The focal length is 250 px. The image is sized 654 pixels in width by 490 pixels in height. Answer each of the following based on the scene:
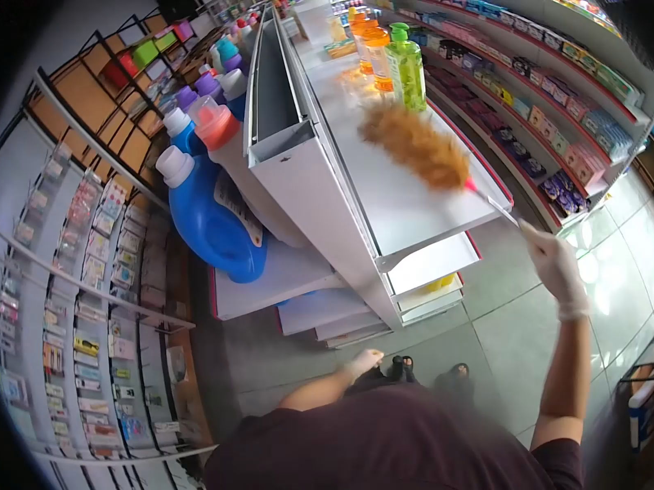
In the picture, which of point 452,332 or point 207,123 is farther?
point 452,332

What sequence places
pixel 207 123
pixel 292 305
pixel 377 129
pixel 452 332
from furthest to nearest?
pixel 452 332 → pixel 292 305 → pixel 377 129 → pixel 207 123

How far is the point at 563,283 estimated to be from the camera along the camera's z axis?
216mm

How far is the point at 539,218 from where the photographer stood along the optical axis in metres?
1.14

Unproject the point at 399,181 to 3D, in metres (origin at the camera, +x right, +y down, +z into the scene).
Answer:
(0.145, -0.129, 0.482)

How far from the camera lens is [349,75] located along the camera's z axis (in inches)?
26.45

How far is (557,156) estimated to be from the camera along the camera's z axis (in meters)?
0.90

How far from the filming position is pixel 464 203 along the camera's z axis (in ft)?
1.39

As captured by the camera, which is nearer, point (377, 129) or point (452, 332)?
point (377, 129)

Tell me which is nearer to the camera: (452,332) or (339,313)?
(339,313)

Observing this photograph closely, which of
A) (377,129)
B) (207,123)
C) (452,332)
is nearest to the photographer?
(207,123)

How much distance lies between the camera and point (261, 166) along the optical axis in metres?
0.19

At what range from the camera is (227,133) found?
11.66 inches

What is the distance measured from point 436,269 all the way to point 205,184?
0.61 metres

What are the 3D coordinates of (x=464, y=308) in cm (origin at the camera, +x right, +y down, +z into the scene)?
(73.6, 34.8, 118.0)

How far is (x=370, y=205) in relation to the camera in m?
0.48

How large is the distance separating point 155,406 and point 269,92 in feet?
6.10

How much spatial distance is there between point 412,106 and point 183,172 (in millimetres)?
525

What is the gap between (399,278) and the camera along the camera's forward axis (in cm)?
69.9

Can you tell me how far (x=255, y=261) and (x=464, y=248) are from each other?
0.56 metres

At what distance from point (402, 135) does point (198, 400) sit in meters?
1.96

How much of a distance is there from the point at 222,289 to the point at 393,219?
39.2cm

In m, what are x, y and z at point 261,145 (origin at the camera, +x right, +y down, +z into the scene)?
(-0.060, -0.087, 0.205)
